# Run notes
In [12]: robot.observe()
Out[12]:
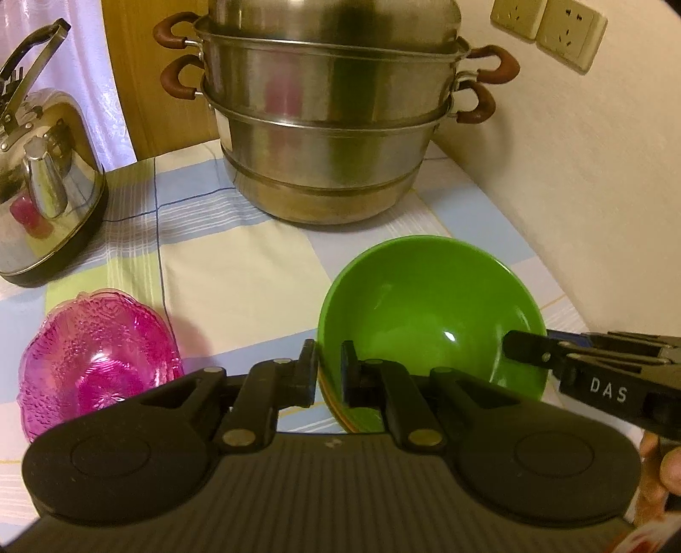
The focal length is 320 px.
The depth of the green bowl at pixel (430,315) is 0.220 m.
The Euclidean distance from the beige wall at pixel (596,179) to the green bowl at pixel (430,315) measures 0.278 m.
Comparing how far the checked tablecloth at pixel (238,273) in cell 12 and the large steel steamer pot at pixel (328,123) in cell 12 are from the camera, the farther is the checked tablecloth.
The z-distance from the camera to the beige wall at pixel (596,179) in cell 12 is 0.261 m.
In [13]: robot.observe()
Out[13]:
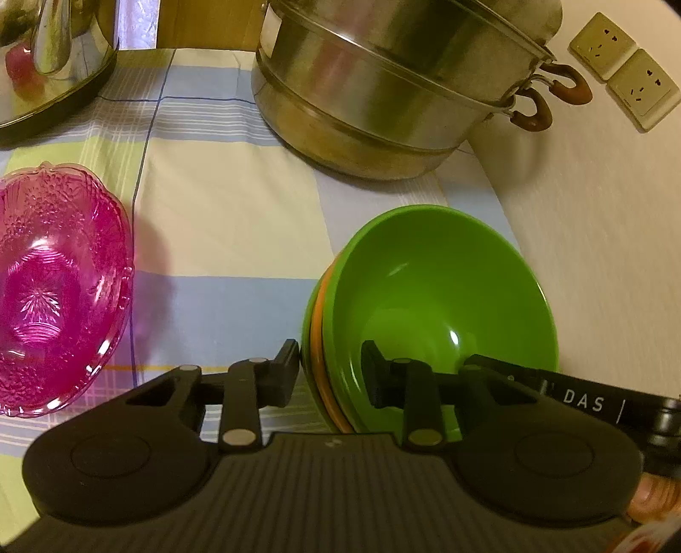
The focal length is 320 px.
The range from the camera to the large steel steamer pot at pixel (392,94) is 0.207 m.
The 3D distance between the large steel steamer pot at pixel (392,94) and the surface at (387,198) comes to 0.128 m.
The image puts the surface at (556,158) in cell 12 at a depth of 0.308 m.
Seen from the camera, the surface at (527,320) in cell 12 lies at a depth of 0.173 m.
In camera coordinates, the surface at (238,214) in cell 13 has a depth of 0.252 m.
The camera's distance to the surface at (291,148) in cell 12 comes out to 0.257 m.
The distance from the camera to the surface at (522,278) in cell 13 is 0.172 m.
